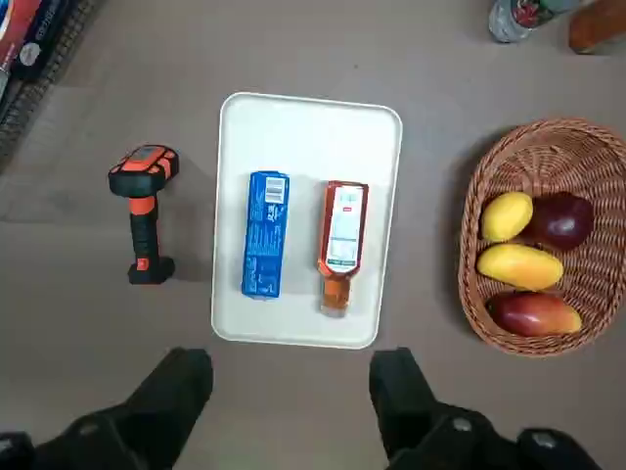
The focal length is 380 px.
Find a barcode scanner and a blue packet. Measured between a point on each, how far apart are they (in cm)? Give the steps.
Barcode scanner: pixel (142, 173), depth ~ 47.6 cm
Blue packet: pixel (268, 196), depth ~ 51.6 cm
Difference in the image plane ~ 15.7 cm
Depth difference = 51.6 - 47.6 = 4.0 cm
Straight-line distance = sqrt(difference in the image plane**2 + depth difference**2) = sqrt(15.7**2 + 4.0**2) = 16.2 cm
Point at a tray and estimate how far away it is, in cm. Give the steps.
Pixel: (318, 141)
Opposite edges: (295, 343), (312, 99)
Size in pixels = sqrt((312 - 295)**2 + (343 - 99)**2) = 245 px
Physical size ~ 37.9 cm
Depth = focal length * physical size / size in pixels = 380 * 37.9 / 245 = 58.8 cm
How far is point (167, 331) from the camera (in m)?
0.607
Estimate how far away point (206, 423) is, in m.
0.636
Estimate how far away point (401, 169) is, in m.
0.570
